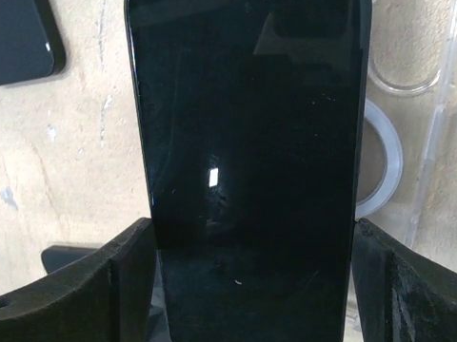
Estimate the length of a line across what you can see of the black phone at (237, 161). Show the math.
Physical size ≈ 6.9 cm
Opposite edges: (144, 161), (357, 161)
Size in pixels = 357 − 144 = 213 px
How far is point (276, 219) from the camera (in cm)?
14.0
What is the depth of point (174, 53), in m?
0.121
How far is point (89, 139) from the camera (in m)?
0.226
